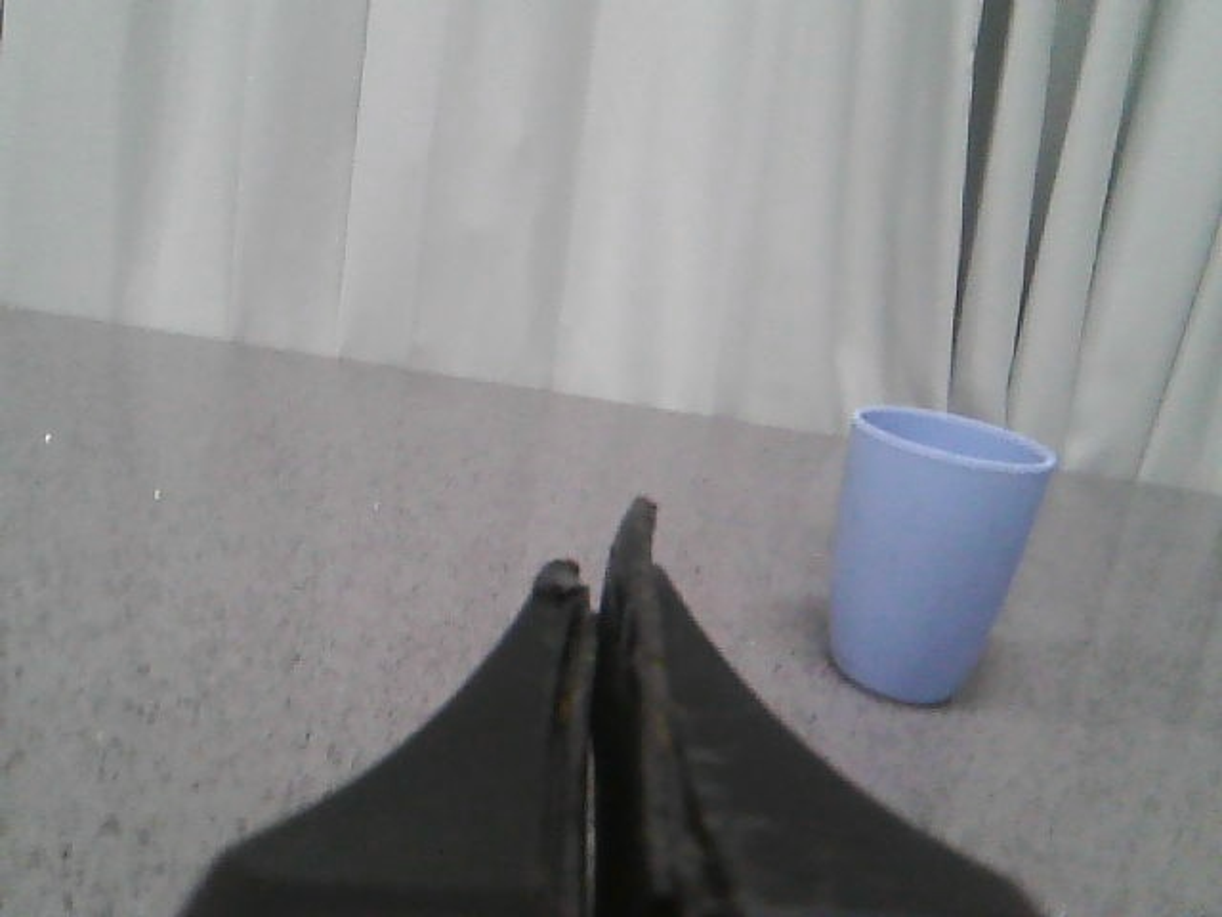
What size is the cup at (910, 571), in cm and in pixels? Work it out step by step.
Actual span ≈ 12.5 cm
Edges: (871, 691), (962, 417)
Span in pixels = √((962 − 871)² + (691 − 417)²) = 289 px
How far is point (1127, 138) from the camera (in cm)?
76.8
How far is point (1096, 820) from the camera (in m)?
0.325
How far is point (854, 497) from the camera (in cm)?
37.9
